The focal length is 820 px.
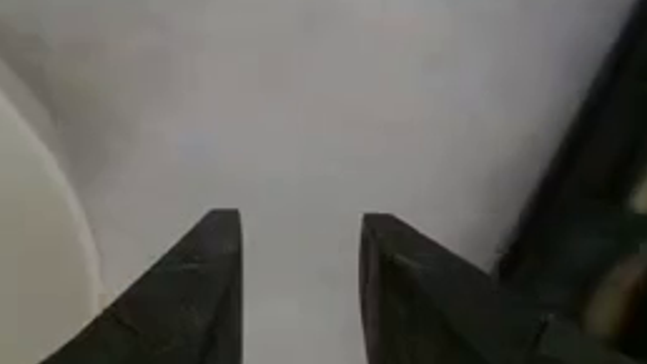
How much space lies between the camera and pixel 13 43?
21.5cm

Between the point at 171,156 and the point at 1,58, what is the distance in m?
0.057

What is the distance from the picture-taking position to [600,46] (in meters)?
0.245

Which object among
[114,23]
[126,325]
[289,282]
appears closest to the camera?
[126,325]

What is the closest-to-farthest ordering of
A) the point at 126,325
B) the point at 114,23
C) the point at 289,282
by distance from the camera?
the point at 126,325
the point at 114,23
the point at 289,282

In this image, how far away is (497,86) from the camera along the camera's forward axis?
0.246 m

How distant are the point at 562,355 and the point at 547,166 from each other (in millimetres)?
197

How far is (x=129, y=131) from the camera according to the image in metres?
0.233

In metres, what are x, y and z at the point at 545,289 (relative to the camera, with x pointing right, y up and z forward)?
(0.068, -0.033, 0.264)

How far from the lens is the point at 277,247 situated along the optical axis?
0.848ft

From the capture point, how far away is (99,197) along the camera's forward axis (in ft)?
0.789

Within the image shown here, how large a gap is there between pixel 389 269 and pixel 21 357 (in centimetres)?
18.2

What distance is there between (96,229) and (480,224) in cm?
12.1

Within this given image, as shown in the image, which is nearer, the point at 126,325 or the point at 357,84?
the point at 126,325

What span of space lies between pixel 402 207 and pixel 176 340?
193 millimetres

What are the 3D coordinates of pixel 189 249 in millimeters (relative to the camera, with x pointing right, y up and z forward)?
(-15, -8, 91)

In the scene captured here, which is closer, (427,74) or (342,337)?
(427,74)

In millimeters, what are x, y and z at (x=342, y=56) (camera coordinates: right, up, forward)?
(5, 36, 234)

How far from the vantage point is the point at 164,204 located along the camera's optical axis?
0.804ft

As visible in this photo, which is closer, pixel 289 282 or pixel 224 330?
pixel 224 330

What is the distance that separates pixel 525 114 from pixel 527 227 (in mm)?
37

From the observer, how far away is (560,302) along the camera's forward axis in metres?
0.265

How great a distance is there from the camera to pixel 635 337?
0.274 meters
